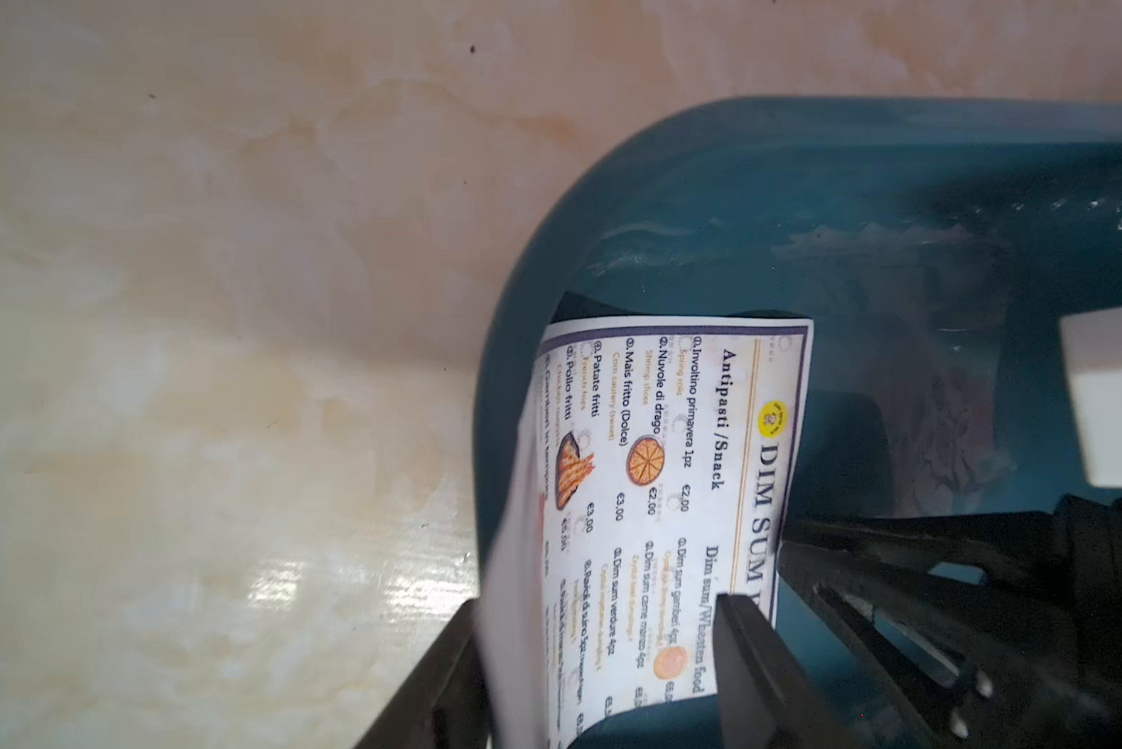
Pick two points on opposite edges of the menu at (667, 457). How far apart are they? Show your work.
Real size: about 14.0 cm
Endpoints: (663, 701), (670, 317)
Apparent size = sqrt((670 - 663)^2 + (701 - 317)^2) = 384 px
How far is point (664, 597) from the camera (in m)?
0.174
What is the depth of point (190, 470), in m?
0.121
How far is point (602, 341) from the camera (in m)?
0.146
